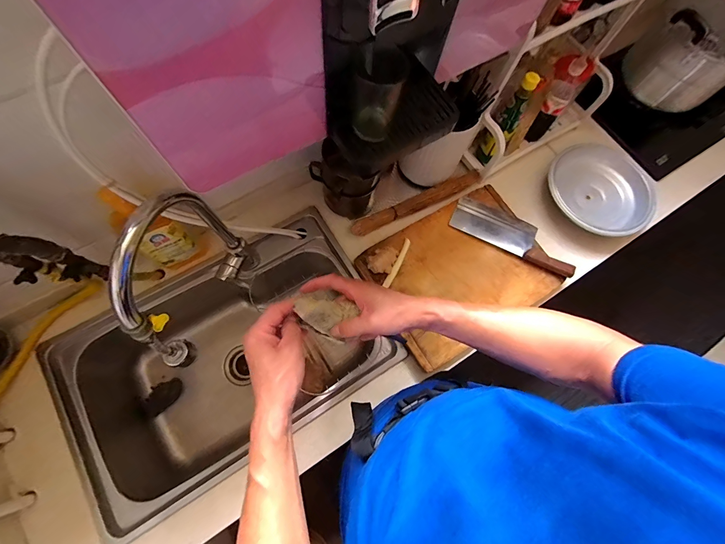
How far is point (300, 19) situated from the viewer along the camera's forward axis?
28.8cm

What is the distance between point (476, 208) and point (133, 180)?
718 millimetres

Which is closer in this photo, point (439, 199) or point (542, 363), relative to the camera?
point (542, 363)

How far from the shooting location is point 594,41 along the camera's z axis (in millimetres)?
807

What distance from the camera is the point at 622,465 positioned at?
220 millimetres

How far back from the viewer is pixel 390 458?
1.215 ft

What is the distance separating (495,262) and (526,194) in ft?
0.822

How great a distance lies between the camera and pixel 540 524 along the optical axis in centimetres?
22.5

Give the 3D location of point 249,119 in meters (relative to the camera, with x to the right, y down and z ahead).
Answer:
(-0.123, -0.167, 0.355)

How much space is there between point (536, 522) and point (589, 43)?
41.42 inches

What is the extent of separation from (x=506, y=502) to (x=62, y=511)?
831 mm

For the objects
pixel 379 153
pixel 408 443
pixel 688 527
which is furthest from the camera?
pixel 379 153

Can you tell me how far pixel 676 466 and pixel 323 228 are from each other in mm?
714

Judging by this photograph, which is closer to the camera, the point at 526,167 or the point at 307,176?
the point at 307,176

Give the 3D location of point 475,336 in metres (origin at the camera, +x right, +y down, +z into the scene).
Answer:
(0.146, 0.082, 0.417)

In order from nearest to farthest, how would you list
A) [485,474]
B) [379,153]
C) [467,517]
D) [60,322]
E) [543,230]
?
[467,517] → [485,474] → [379,153] → [60,322] → [543,230]

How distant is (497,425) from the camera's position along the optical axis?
32.9 centimetres

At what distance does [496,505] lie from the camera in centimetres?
25.5

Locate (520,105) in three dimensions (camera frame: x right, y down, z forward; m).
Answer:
(0.362, -0.383, 0.746)

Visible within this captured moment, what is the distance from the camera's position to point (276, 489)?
32.5cm

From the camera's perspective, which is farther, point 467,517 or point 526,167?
point 526,167

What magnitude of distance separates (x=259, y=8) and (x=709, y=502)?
45.0cm

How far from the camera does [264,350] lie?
36.9 centimetres
